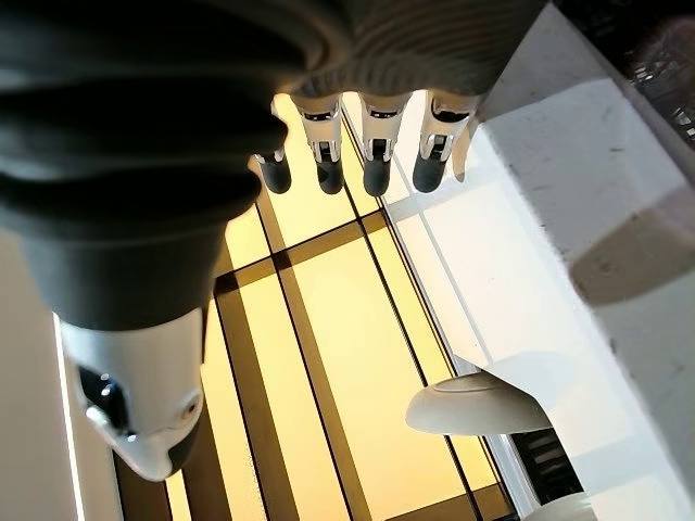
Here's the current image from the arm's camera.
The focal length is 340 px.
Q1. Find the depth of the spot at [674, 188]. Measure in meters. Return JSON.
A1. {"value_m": 0.092}

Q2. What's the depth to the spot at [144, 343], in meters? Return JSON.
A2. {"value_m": 0.063}

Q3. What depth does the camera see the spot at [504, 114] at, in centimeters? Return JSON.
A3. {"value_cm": 10.9}

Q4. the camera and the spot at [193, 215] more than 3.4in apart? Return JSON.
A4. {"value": false}

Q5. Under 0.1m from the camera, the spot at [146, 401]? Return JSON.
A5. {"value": true}

